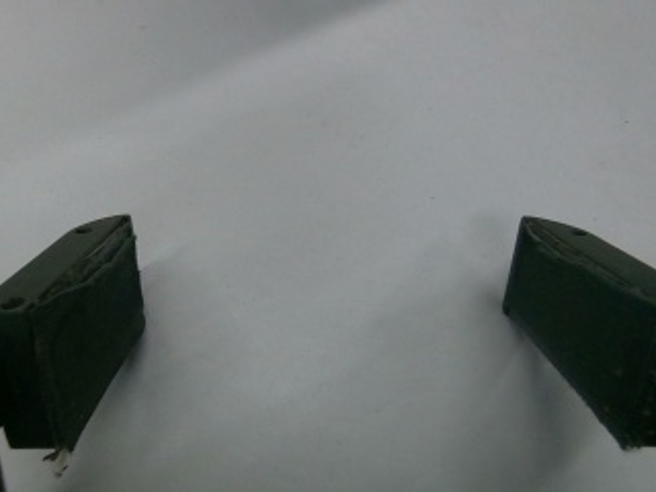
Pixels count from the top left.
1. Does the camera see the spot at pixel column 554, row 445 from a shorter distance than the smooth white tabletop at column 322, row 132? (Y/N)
Y
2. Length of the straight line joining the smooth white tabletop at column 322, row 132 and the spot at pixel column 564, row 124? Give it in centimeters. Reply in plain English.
approx 6.9 centimeters
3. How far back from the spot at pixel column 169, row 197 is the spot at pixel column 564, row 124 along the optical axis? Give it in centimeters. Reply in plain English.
I'd say 2.0 centimeters.
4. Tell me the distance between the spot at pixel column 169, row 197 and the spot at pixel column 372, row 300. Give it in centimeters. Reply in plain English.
Close to 5.6 centimeters.
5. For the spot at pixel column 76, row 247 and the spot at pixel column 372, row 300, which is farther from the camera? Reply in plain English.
The spot at pixel column 372, row 300 is more distant.
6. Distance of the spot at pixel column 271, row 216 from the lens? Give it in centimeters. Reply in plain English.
Roughly 11.0 centimeters from the viewpoint.
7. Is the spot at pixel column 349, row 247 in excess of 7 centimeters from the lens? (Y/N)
Y
